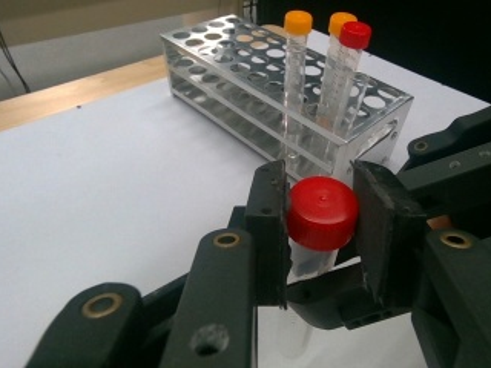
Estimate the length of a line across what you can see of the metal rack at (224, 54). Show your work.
Actual size: about 26.0 cm
Opposite edges: (165, 51), (391, 154)
Size in pixels = sqrt((391 - 165)^2 + (154 - 51)^2) = 248 px
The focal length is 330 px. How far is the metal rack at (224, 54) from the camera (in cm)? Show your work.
Depth = focal length * actual size / size in pixels = 330 * 26.0 / 248 = 34.6 cm
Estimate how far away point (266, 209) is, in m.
0.080
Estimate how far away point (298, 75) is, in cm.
27.8
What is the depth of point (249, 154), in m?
0.330
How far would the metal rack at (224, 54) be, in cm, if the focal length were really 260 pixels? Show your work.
Depth = focal length * actual size / size in pixels = 260 * 26.0 / 248 = 27.3 cm
